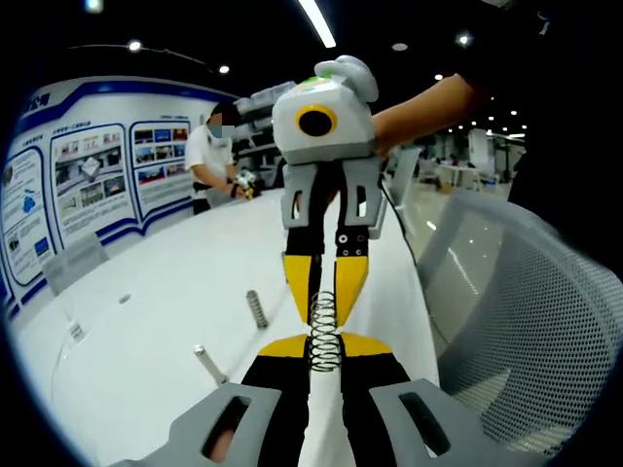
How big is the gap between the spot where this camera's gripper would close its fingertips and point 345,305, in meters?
0.024

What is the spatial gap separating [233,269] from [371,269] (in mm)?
292

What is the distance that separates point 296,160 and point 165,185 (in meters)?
2.542

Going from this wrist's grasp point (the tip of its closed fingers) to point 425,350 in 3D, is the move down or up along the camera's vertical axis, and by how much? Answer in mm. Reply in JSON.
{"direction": "down", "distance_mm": 68}

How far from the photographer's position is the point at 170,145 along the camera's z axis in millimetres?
1868

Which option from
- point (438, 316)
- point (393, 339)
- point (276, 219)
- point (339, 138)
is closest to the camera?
point (339, 138)

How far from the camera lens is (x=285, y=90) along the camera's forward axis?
1.984 meters

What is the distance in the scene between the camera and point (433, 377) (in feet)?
0.489

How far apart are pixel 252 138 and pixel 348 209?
2573 millimetres

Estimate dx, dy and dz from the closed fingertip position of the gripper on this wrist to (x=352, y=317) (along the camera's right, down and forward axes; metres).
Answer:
(0.044, 0.047, 0.143)

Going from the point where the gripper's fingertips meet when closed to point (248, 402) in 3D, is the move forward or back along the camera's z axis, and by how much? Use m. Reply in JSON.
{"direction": "back", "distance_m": 0.065}

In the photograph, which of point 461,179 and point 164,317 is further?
point 461,179

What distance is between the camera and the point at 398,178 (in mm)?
1190

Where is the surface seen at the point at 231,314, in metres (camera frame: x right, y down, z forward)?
(-0.133, 0.118, 0.283)

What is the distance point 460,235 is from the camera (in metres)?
0.272

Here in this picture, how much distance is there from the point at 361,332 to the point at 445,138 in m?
6.808

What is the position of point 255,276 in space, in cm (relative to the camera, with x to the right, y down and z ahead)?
(-12.2, 7.5, 38.9)

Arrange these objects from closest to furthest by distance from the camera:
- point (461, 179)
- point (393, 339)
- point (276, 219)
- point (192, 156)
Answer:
point (393, 339) < point (276, 219) < point (192, 156) < point (461, 179)

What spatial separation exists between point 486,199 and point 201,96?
11.146 feet

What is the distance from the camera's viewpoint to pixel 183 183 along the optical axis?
2158mm

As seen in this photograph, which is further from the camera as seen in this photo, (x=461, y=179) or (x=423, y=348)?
(x=461, y=179)

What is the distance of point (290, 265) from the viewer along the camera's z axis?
141 millimetres

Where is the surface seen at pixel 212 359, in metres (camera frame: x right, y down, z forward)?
(-0.129, 0.150, 0.199)

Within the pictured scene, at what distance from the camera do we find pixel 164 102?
5.191 feet

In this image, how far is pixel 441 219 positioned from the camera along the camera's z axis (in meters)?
0.320

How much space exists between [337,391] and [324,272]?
23.5 centimetres

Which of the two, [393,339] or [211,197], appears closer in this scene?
[393,339]
